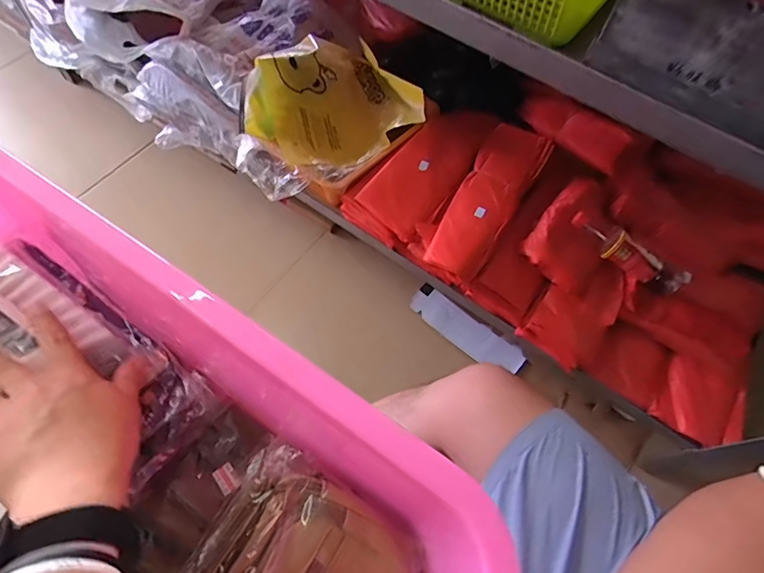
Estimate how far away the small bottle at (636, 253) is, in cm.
92.3
